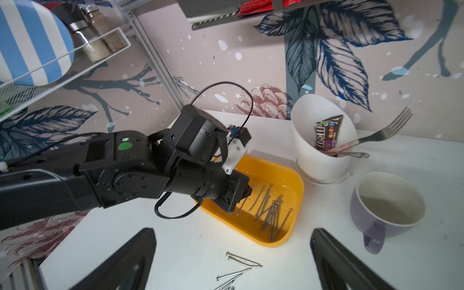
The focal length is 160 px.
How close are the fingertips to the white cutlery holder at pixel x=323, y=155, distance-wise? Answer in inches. 10.4in
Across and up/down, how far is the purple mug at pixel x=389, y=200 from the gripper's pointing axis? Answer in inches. right: 11.0in, then down: 5.0in
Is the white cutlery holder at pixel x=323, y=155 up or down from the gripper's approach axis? down
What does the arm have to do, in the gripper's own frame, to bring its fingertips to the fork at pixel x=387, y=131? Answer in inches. right: 10.6in, then down: 0.9in, then forward: 8.0in
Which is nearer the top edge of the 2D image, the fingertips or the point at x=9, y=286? the fingertips
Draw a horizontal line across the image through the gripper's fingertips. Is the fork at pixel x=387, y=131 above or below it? above
